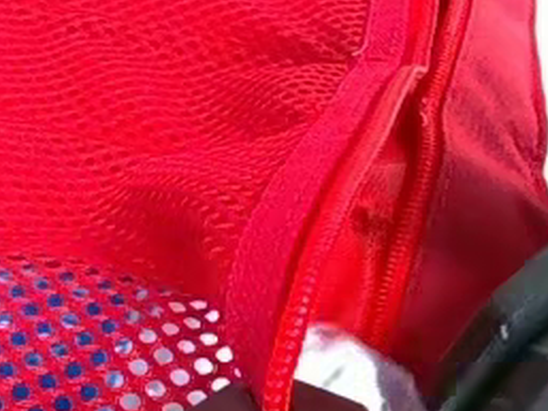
[request] Depth estimate for the point at (346, 301), please.
A: 85 millimeters B: 157 millimeters
[reply] B: 157 millimeters
[request] From this vantage point, how far off is the point at (327, 205)?
A: 67 millimeters B: 124 millimeters
[reply] B: 124 millimeters
[request] I want the one farther from the camera, the point at (69, 350) or the point at (506, 165).
A: the point at (69, 350) B: the point at (506, 165)
[reply] B: the point at (506, 165)
[request] Looking at this photo, what's the depth of the point at (94, 273)?
A: 135 millimeters B: 47 millimeters C: 28 millimeters D: 80 millimeters
[reply] A: 135 millimeters
[request] Along the viewing direction, how far away is the point at (135, 86)?
A: 88 millimeters B: 183 millimeters
[reply] B: 183 millimeters
[request] Depth estimate for the point at (37, 92), please.
A: 174 millimeters B: 251 millimeters
[reply] A: 174 millimeters
